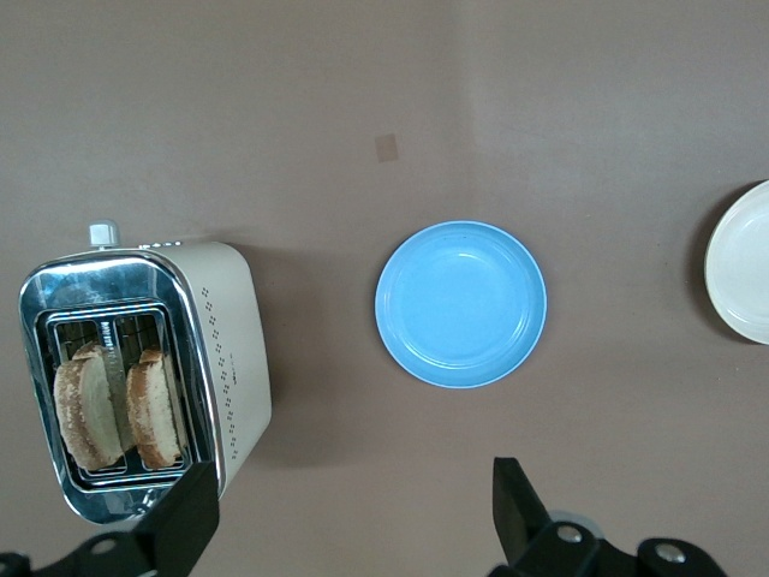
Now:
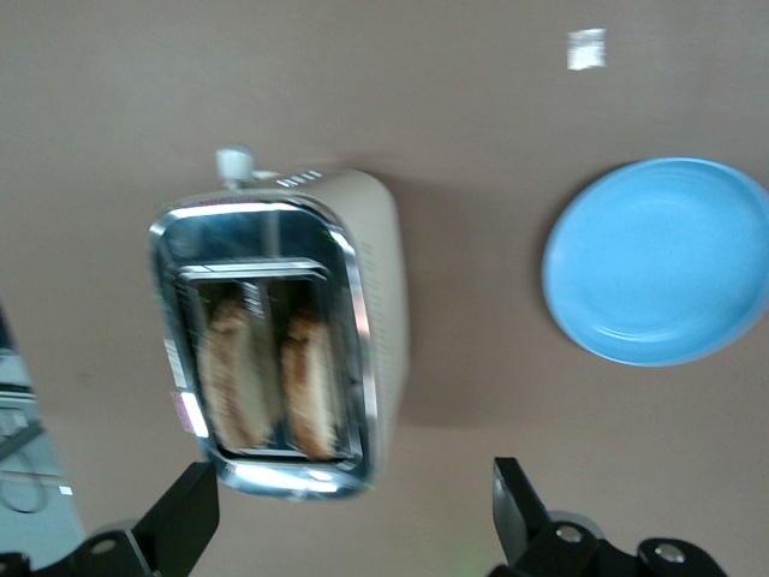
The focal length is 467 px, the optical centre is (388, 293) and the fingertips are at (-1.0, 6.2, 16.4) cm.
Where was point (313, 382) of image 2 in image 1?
[151, 394]
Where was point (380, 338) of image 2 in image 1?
[218, 364]
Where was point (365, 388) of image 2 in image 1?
[203, 406]
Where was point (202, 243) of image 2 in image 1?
[62, 290]
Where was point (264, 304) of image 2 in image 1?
[116, 338]
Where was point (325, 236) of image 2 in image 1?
[164, 280]
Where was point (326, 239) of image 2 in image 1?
[165, 283]
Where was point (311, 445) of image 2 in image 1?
[151, 452]
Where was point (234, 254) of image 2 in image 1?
[90, 297]
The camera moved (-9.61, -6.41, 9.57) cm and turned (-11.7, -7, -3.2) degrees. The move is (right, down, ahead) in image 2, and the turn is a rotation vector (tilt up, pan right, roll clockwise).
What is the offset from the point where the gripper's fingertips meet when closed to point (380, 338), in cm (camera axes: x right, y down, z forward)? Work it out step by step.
Same point in image 1: (218, 364)
Lens distortion: small
Corrected for the turn = (218, 364) rotated by (11.7, 7, 3.2) degrees = (280, 260)
Parallax in x = 280 - 380 = -100 px
Pixels from centre = 280 - 388 = -108 px
Depth = (focal length * move right - pixels from centre * move ahead) / parallax = (467 * (-9.61) - (-108) * 9.57) / (-100) = (-4487.87 - (-1033.56)) / (-100) = -3454.31 / (-100) = 34.5 cm
Right of the camera = (x - centre x) * depth / focal length = (380 - 388) * 34.5 / 467 = -0.6 cm
Down from the camera = (y - centre y) * depth / focal length = (338 - 293) * 34.5 / 467 = 3.3 cm
From the fingertips = (right, down, depth) - fingertips = (-0.6, 3.3, 34.5) - (-1.0, 6.2, 16.4) = (0.4, -2.9, 18.1) cm
Would closing now pinch that exact spot? no
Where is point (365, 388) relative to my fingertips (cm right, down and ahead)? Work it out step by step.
Same point in image 1: (203, 406)
Lens distortion: small
Corrected for the turn = (203, 406) rotated by (11.7, 7, 3.2) degrees = (267, 298)
Parallax in x = 267 - 365 = -98 px
Pixels from centre = 267 - 388 = -121 px
Depth = (focal length * move right - pixels from centre * move ahead) / parallax = (467 * (-9.61) - (-121) * 9.57) / (-98) = (-4487.87 - (-1157.97)) / (-98) = -3329.9 / (-98) = 34.0 cm
Right of the camera = (x - centre x) * depth / focal length = (365 - 388) * 34.0 / 467 = -1.7 cm
Down from the camera = (y - centre y) * depth / focal length = (388 - 293) * 34.0 / 467 = 6.9 cm
From the fingertips = (right, down, depth) - fingertips = (-1.7, 6.9, 34.0) - (-1.0, 6.2, 16.4) = (-0.7, 0.7, 17.6) cm
Would closing now pinch that exact spot? no
